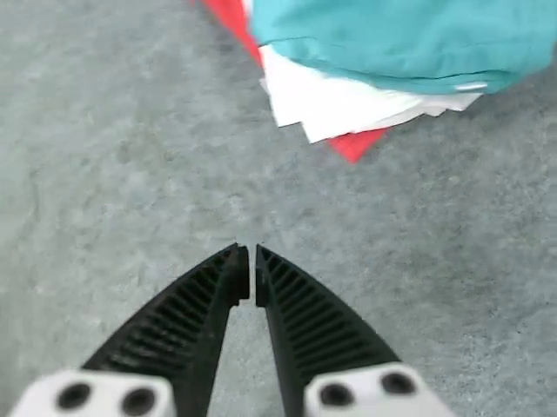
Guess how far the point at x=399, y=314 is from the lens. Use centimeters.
About 27.7 cm.
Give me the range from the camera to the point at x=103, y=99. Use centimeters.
About 27.4 cm.
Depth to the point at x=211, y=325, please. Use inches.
About 4.0 in.
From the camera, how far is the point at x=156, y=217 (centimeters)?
About 28.1 cm.
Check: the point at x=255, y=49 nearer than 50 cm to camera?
Yes.
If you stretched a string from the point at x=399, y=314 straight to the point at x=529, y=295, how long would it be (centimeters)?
About 8.8 cm.
